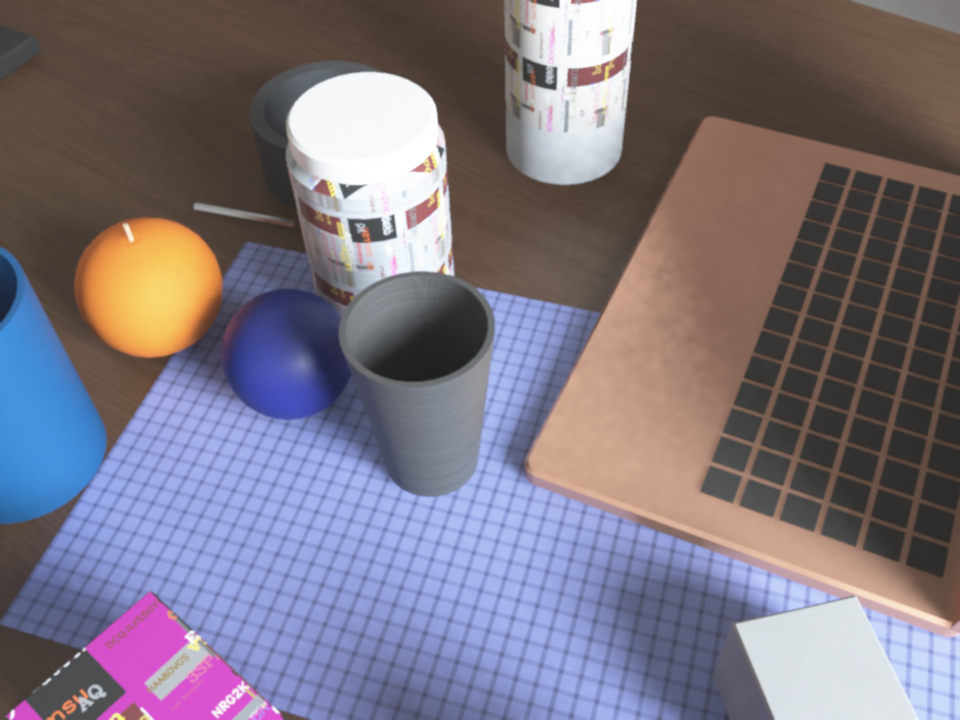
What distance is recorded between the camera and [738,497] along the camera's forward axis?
481 mm

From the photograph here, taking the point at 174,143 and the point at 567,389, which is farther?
the point at 174,143

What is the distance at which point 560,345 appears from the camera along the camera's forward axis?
22.07 inches

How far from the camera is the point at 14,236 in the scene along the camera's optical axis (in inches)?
24.84

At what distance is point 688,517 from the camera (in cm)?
47.5

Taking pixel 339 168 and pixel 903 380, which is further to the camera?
pixel 903 380

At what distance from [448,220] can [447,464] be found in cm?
14.4

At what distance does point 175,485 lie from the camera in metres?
0.509

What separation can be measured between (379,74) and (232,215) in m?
0.161

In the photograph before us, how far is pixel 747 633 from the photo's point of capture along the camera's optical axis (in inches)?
15.54

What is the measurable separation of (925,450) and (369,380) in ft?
0.900

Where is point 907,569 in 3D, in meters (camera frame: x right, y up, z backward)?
(0.191, -0.094, -0.454)

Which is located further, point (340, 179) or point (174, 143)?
point (174, 143)

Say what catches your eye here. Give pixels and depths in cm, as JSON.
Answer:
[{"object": "jar", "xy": [368, 182], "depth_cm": 48.9}, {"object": "laptop", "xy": [783, 372], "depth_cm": 52.8}]

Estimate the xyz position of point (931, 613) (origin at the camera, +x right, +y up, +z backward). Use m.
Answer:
(0.195, -0.110, -0.441)

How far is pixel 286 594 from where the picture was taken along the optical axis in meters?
0.468

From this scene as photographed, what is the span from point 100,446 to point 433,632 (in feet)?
0.654

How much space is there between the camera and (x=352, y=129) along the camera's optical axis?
19.48 inches
